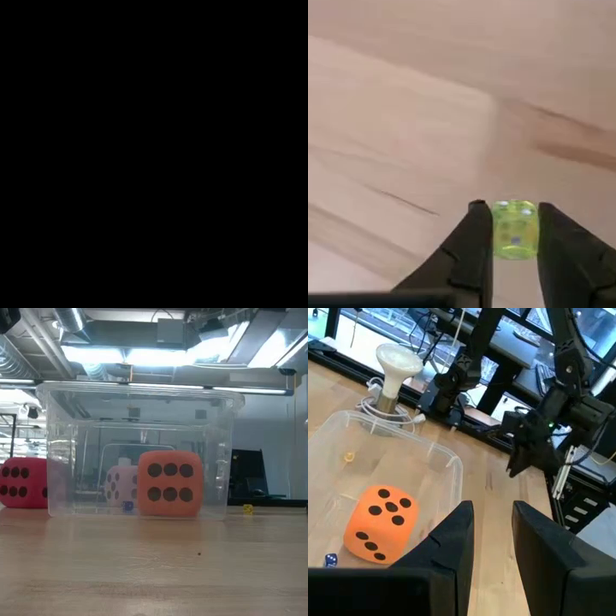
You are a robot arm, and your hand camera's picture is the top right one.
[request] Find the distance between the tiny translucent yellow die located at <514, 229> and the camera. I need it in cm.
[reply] roughly 10.3 centimeters
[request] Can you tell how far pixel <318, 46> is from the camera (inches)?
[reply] roughly 7.7 inches
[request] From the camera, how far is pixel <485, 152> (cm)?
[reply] roughly 16.6 centimeters
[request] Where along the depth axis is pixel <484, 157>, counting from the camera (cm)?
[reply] roughly 16.7 centimeters
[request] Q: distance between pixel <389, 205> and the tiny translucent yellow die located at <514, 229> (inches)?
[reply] roughly 4.2 inches
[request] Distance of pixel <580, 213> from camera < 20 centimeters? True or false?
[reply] true
